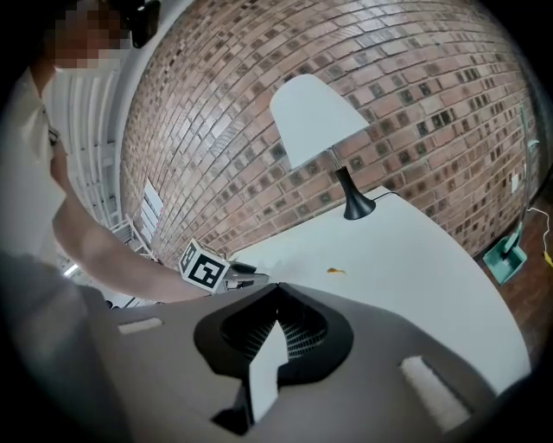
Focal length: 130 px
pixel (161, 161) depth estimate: 655 millimetres
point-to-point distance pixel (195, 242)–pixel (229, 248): 588 millimetres
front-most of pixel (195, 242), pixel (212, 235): pixel (195, 242)
